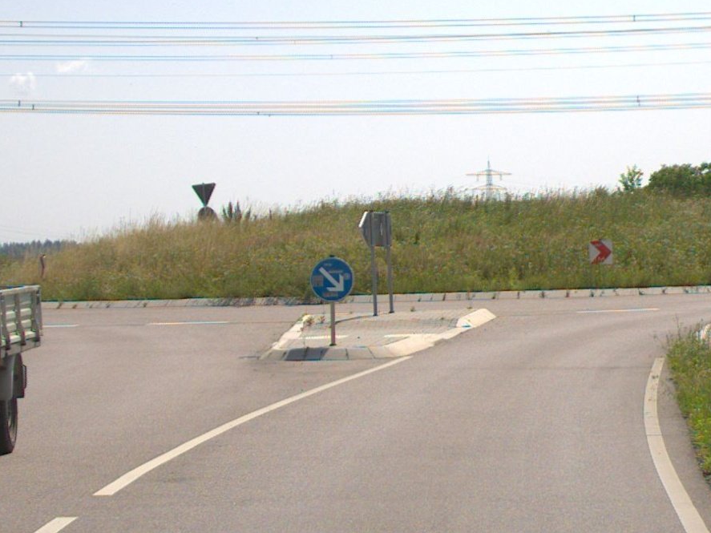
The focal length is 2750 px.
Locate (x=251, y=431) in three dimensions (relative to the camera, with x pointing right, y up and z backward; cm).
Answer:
(-86, -136, -2276)

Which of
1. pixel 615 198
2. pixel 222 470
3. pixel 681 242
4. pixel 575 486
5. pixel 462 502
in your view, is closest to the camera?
pixel 462 502

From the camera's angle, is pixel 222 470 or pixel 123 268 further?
pixel 123 268

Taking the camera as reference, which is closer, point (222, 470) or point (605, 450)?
point (222, 470)

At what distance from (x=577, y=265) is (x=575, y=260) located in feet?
2.63

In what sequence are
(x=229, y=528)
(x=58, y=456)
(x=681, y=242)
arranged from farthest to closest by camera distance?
(x=681, y=242) > (x=58, y=456) > (x=229, y=528)

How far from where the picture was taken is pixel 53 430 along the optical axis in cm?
2307

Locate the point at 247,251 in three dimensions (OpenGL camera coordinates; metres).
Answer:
(-2.37, 0.33, -60.59)

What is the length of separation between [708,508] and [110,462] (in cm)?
519

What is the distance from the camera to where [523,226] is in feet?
203

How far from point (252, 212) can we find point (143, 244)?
32.6 feet

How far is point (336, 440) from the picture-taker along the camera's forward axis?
21712 mm

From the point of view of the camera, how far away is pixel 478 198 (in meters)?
72.1

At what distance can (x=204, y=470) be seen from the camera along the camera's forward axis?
60.9 feet

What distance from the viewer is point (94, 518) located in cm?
1550

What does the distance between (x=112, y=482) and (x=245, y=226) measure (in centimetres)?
4625

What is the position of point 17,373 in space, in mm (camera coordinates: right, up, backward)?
(-2426, -767, -19812)

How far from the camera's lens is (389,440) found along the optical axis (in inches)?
844

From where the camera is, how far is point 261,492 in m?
17.1

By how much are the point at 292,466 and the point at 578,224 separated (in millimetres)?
43100

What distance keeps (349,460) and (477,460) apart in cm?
90

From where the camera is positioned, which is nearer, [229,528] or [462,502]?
[229,528]

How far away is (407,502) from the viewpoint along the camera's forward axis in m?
16.4
